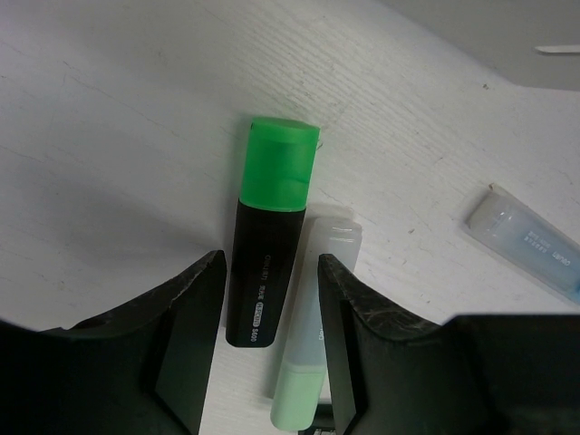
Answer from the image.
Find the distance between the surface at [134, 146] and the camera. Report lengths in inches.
5.3 inches
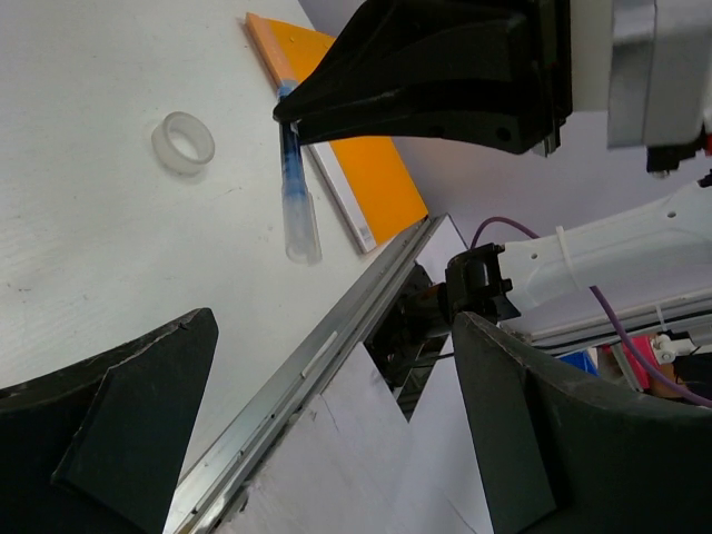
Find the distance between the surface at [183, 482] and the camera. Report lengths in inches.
11.5 inches
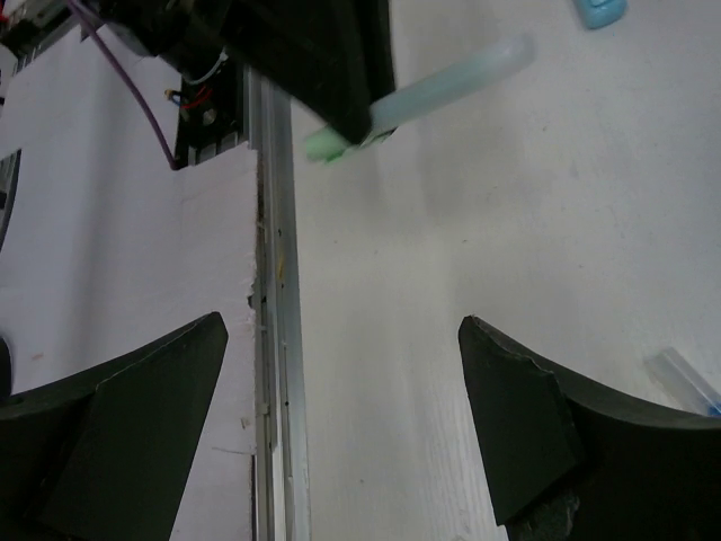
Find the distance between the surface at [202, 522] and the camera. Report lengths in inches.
12.9 inches
